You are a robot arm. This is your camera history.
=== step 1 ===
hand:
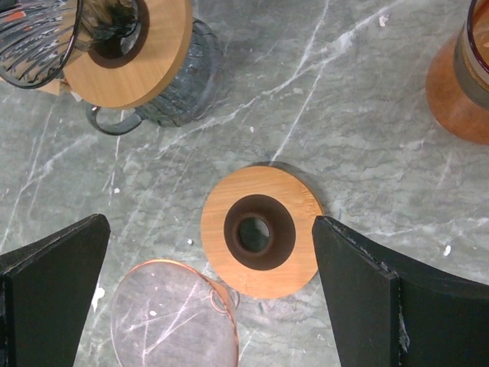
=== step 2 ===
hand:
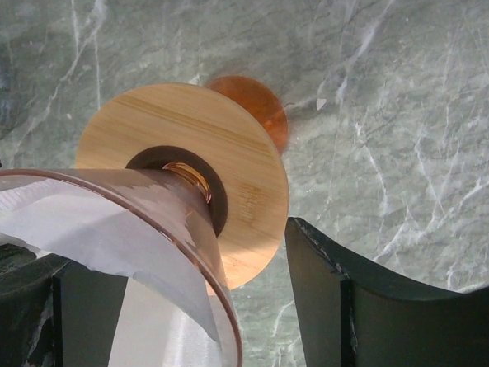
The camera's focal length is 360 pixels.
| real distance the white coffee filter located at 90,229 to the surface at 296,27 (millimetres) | 236 |
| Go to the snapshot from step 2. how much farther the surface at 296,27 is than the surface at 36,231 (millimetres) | 176 |
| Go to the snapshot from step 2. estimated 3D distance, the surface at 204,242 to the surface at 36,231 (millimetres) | 52 |
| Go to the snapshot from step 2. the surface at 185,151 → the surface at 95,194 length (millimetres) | 84 |
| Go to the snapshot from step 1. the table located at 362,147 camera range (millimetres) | 302 |
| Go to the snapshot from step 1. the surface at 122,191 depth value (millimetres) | 404 |
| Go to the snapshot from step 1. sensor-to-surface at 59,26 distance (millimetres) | 207 |
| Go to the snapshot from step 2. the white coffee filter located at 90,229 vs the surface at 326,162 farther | surface at 326,162 |
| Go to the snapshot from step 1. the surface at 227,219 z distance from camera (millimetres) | 336 |
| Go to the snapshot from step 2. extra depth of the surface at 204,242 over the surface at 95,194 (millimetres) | 29 |
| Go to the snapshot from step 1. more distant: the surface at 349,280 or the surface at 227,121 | surface at 227,121 |
